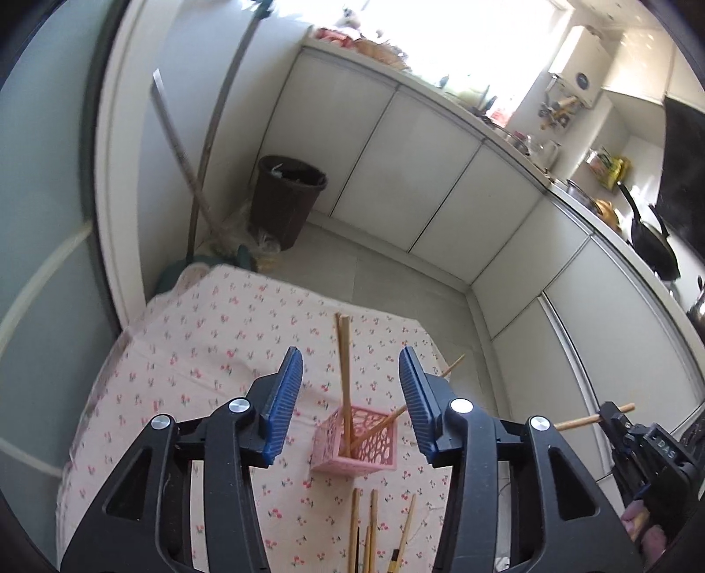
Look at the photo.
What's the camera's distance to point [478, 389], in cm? about 93.9 cm
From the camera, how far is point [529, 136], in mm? about 1103 mm
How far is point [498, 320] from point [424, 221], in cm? about 54.4 cm
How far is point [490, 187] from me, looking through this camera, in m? about 1.003 m
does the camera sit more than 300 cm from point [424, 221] no
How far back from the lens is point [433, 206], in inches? about 43.2 in
